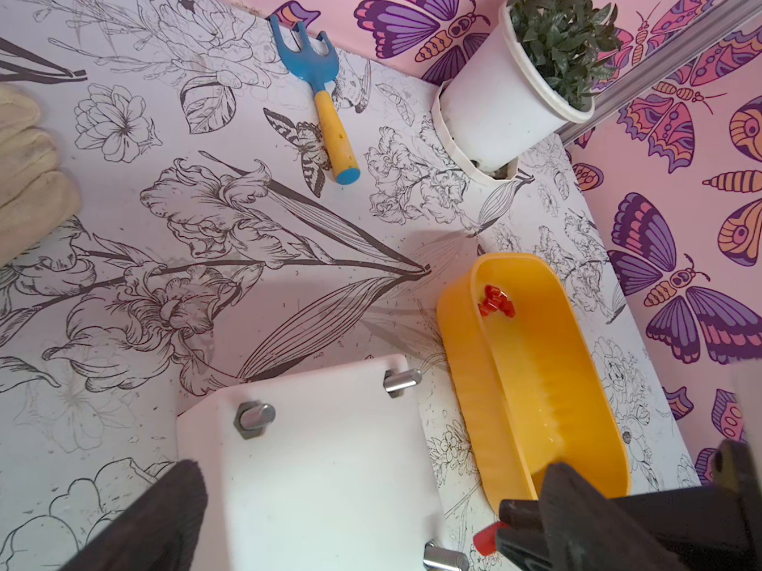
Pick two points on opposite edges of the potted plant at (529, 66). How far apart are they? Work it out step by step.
Physical size: about 15.7 cm
Opposite edges: (483, 41), (593, 102)
Size in pixels = sqrt((593 - 483)^2 + (102 - 41)^2) = 126 px
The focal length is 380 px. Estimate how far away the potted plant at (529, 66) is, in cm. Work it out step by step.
Depth = focal length * physical size / size in pixels = 380 * 15.7 / 126 = 47.3 cm
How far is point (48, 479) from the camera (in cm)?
20.1
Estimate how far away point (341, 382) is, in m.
0.194
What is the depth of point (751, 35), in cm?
58.9
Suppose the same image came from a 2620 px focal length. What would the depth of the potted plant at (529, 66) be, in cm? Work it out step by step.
Depth = focal length * physical size / size in pixels = 2620 * 15.7 / 126 = 326.5 cm
